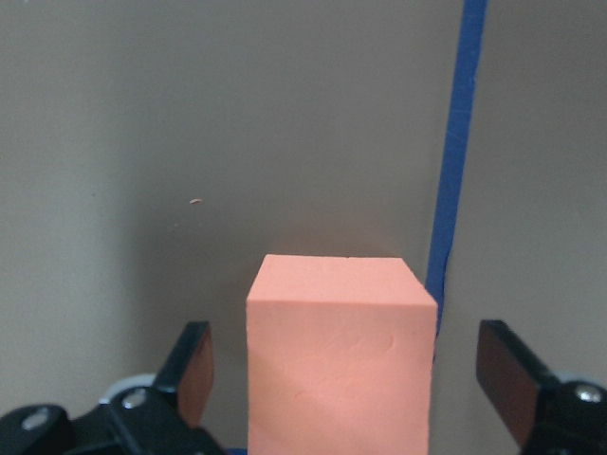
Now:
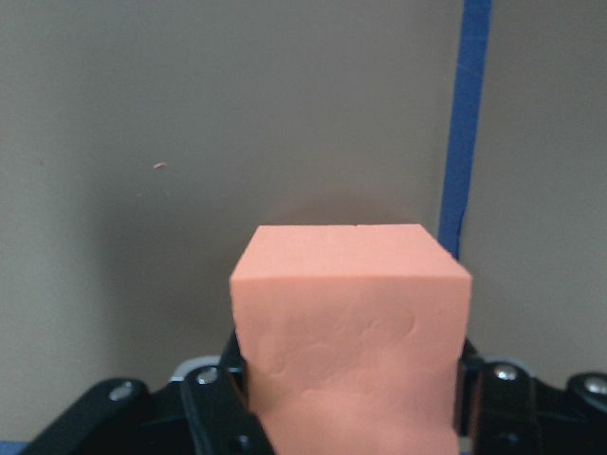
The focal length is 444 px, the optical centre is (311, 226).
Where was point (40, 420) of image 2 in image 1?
hidden
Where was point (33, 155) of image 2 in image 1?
[87, 188]
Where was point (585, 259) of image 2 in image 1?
[549, 294]
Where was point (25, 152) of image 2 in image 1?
[80, 184]
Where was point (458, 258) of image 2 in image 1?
[443, 289]
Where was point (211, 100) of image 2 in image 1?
[242, 150]
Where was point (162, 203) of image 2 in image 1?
[195, 232]
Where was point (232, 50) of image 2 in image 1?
[263, 110]
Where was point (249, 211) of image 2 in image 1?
[269, 243]
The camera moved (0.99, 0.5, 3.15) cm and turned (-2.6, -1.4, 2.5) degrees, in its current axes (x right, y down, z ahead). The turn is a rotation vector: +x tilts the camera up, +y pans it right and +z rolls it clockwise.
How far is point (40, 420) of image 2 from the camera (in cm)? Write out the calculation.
Same point in image 1: hidden, so can't triangulate
Depth ≈ 19.7 cm
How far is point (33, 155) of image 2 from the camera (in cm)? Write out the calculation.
Same point in image 1: (87, 188)
Lens distortion: small
With the camera's turn undone = (87, 188) rotated by (2.6, 1.4, -2.5) degrees = (98, 178)
Disparity in x = 98 − 33 = 65 px
Pixels from centre = 98 − 311 = -213 px
Depth = (focal length × move right − pixels from centre × move ahead) / disparity = (444 × 0.99 − (-213) × 3.15) / 65 = (439.56 − (-670.95)) / 65 = 1110.51 / 65 = 17.1 cm
